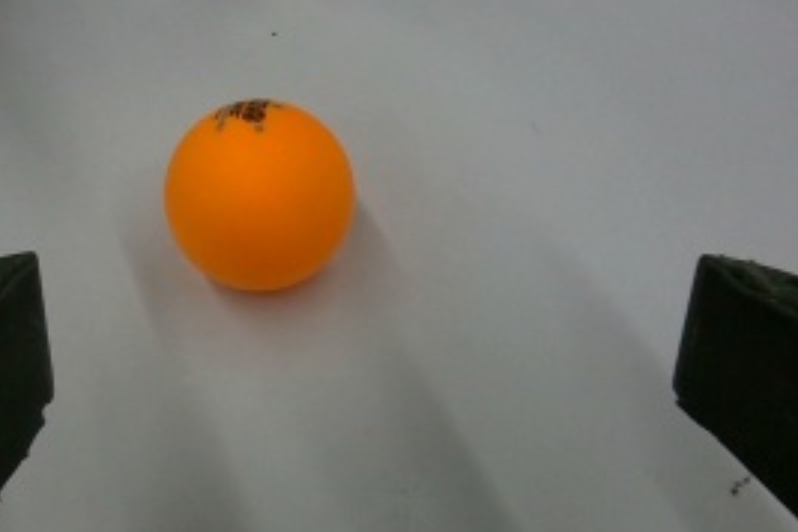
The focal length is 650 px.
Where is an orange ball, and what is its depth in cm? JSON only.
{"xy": [261, 192], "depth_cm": 12.0}
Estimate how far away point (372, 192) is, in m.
0.164
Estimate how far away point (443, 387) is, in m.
0.138
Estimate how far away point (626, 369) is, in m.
0.141
